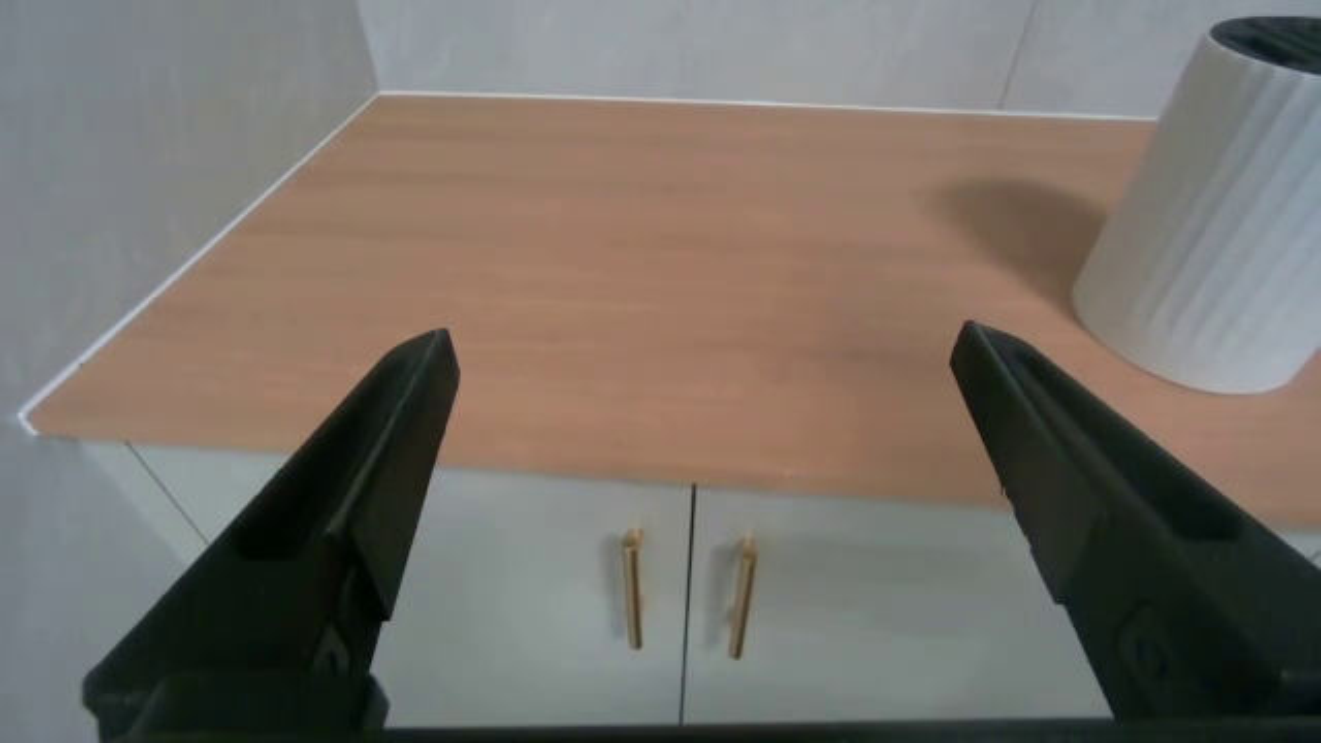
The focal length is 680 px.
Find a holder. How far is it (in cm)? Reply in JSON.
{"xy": [1218, 207], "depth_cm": 39.7}
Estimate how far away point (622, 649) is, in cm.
59.8
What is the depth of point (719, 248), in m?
0.551
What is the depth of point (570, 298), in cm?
50.0
